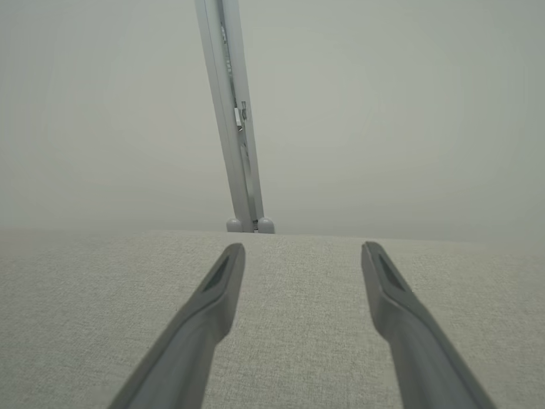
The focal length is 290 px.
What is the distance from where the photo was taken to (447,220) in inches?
22.81

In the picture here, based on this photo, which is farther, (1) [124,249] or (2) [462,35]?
(2) [462,35]

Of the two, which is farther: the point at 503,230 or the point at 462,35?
the point at 503,230

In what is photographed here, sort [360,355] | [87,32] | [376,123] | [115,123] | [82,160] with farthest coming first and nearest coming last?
[82,160], [115,123], [87,32], [376,123], [360,355]

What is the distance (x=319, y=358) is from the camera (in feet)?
0.66

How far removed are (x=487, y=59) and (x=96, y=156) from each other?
2.734ft

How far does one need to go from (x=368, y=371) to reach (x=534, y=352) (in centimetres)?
12.8

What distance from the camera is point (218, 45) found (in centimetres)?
56.6

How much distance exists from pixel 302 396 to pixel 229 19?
0.59m

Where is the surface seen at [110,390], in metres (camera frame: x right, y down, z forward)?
(-0.110, 0.126, 0.194)

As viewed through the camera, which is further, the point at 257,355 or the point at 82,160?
the point at 82,160

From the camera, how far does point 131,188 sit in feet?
2.49

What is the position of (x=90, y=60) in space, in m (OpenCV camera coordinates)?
(-0.371, -0.293, 0.637)

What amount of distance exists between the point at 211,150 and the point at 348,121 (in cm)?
29.6

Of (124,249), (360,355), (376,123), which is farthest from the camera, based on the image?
(376,123)

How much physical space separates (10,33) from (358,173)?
78.9 cm

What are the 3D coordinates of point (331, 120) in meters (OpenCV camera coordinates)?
(0.113, -0.162, 0.566)

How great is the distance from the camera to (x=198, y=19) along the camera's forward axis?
1.808 ft

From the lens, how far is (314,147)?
23.57 inches

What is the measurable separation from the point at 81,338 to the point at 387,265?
262 mm

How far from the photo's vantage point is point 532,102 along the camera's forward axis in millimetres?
451

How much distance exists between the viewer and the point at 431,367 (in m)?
0.06

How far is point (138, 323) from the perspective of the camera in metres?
0.25
